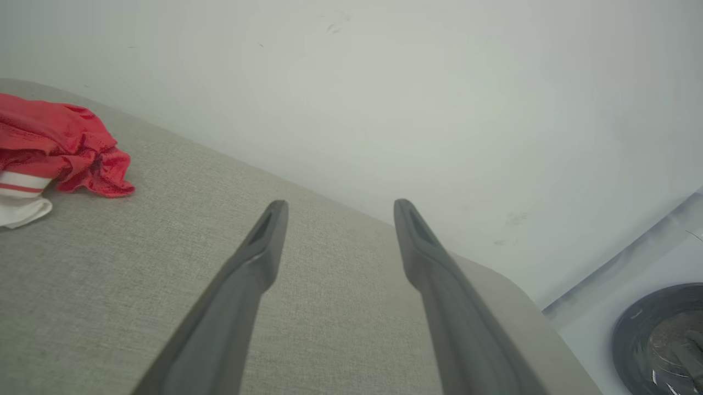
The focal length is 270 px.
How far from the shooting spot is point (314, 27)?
0.495m

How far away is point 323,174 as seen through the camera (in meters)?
0.644

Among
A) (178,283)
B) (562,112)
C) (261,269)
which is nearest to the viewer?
(261,269)

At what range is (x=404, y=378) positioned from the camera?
25.9 centimetres

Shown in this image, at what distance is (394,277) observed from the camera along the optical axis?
38.4 cm

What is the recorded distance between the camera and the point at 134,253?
8.53 inches

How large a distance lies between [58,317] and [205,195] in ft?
0.578

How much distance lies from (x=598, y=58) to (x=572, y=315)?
97.3cm

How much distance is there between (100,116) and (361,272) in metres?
0.410

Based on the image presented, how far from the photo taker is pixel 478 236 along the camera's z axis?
0.813 meters

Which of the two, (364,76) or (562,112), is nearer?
(364,76)

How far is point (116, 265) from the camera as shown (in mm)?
202

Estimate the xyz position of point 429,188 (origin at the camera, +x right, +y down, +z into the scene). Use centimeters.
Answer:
(21.2, -0.2, 70.5)

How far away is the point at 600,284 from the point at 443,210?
812mm

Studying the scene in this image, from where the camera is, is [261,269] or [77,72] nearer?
[261,269]

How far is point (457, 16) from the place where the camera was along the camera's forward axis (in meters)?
0.517

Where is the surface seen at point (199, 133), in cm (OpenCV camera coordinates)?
(-31.5, -11.9, 56.1)
